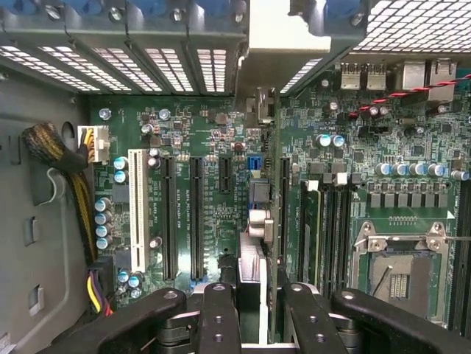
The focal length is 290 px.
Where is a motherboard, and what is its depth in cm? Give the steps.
Position in the image: (363, 186)
Edges: (94, 180), (458, 203)
Span in pixels = √((458 − 94)² + (203 − 180)²) = 365 px
True span ≈ 27.6 cm
Distance = focal length × true span ÷ span in pixels = 290 × 27.6 ÷ 365 = 21.9 cm
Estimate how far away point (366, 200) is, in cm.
21.8
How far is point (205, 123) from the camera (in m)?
0.208
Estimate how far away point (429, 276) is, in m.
0.225
